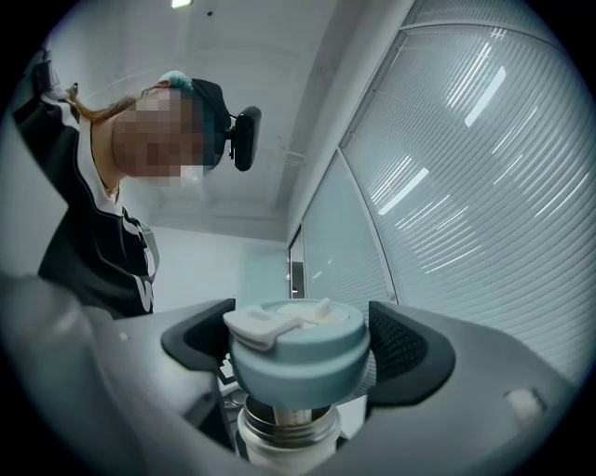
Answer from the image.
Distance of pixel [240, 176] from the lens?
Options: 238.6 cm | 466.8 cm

238.6 cm

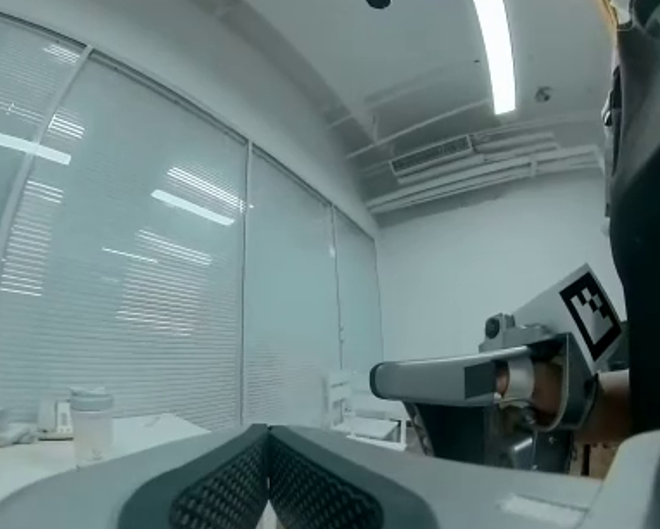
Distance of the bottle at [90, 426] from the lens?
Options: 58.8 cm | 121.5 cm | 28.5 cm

28.5 cm

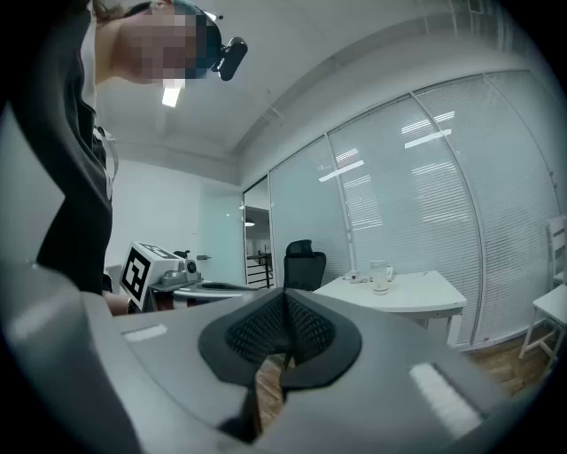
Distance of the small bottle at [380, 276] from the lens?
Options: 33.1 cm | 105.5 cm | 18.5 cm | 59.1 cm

59.1 cm

